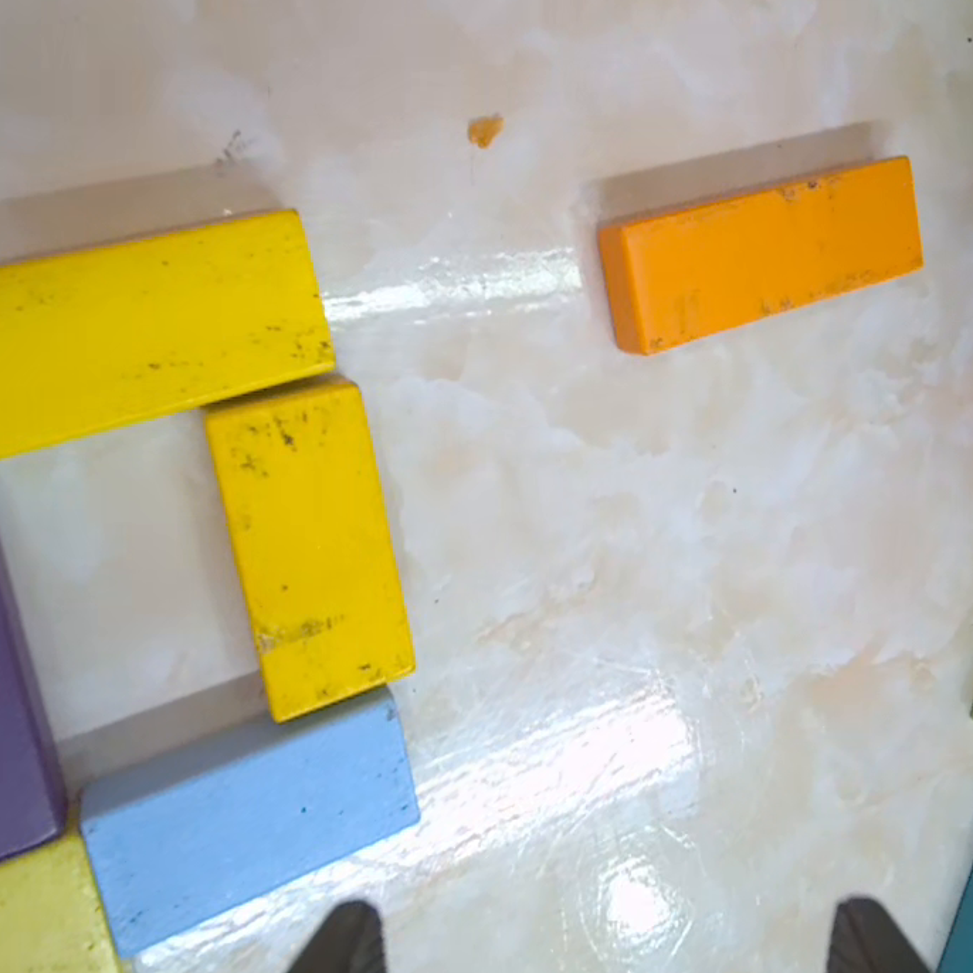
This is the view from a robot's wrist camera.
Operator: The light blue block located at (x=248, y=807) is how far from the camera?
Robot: 187 millimeters
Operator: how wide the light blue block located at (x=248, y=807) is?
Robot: 31 millimeters
